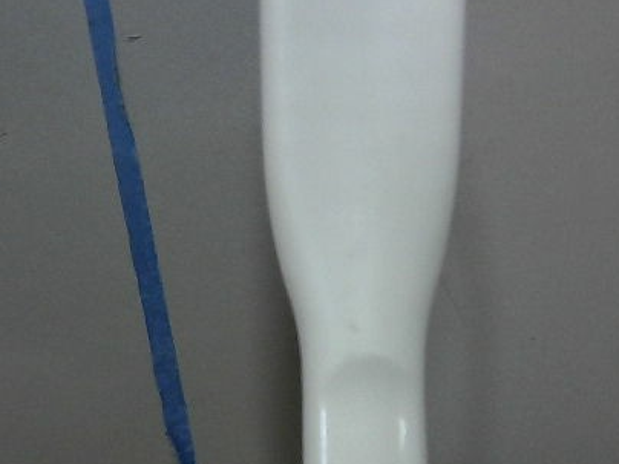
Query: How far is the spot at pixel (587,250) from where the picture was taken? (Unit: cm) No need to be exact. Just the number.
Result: 29
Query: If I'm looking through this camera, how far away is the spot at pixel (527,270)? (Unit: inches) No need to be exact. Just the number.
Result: 11
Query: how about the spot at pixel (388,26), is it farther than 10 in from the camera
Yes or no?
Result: no
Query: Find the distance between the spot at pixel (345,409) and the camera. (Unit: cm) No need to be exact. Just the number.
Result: 14
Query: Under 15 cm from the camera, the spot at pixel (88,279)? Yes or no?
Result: no
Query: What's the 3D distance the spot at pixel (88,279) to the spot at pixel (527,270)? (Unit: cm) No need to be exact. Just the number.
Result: 18
